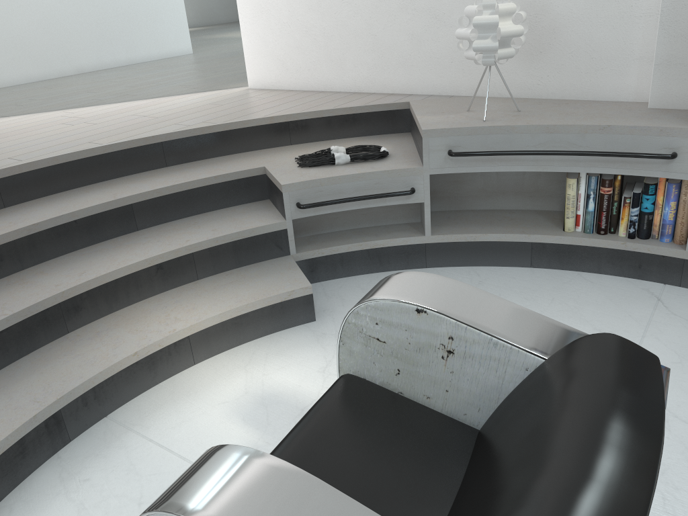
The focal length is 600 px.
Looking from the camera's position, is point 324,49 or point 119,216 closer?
point 119,216

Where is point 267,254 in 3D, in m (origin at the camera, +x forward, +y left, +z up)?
(2.76, 0.36, -0.07)

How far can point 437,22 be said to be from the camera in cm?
327

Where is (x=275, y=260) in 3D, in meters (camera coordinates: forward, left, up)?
(2.76, 0.32, -0.09)

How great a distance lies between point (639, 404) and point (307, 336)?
1675mm

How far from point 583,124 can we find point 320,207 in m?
1.20

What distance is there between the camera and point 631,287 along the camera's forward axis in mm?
2611

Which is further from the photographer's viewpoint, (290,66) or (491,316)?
(290,66)

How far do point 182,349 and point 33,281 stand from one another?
655 millimetres

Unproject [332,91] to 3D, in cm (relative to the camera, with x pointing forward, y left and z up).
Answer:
(383, 7, 96)

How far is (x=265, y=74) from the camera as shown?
4.11m

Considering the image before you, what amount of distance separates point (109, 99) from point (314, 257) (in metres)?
2.38

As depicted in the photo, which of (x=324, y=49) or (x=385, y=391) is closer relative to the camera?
(x=385, y=391)

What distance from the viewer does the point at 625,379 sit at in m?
0.95

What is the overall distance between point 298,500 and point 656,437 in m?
0.52

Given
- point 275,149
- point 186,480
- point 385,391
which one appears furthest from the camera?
point 275,149

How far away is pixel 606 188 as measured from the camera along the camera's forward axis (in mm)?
2641

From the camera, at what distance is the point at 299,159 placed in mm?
2957

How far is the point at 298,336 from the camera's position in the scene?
2467mm

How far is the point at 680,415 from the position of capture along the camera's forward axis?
186 cm

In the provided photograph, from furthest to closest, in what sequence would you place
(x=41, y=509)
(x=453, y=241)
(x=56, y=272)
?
(x=453, y=241) → (x=56, y=272) → (x=41, y=509)

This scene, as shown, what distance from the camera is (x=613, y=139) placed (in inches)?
98.4

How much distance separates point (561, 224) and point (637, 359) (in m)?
1.96
